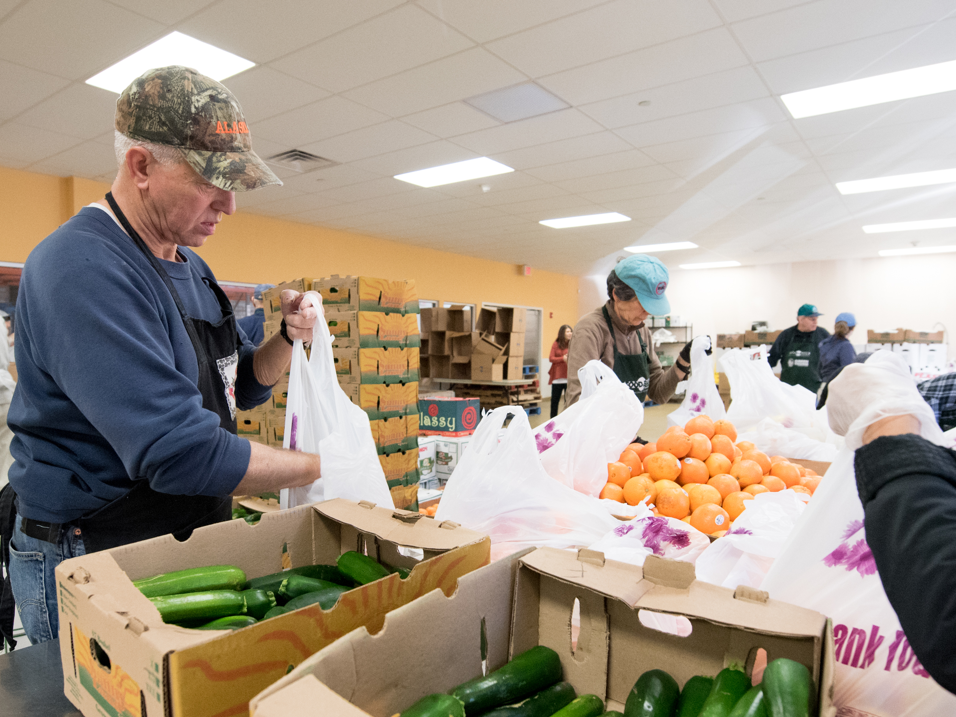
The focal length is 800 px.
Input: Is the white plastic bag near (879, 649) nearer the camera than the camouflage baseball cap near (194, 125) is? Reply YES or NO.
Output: YES
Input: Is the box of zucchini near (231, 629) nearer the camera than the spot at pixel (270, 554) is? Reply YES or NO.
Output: YES
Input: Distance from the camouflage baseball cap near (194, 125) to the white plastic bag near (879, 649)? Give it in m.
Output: They're about 1.088 meters apart.
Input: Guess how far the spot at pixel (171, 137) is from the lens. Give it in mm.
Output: That's 1090 millimeters.
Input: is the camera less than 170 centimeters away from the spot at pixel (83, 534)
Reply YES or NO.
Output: YES
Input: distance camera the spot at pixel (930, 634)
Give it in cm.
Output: Roughly 59.7 centimeters from the viewpoint.
